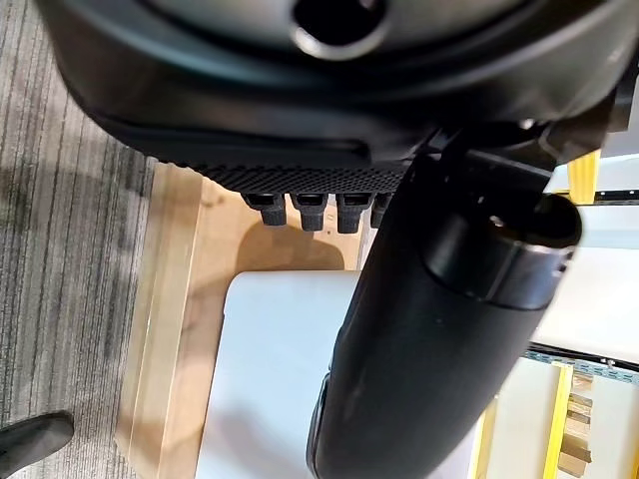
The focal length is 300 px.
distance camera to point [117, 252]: 48.6cm
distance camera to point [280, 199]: 11.6cm
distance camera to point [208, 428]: 44.7cm
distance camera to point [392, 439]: 7.8cm
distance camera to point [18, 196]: 39.3cm
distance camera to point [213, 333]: 44.8cm
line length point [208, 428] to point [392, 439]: 47.1cm
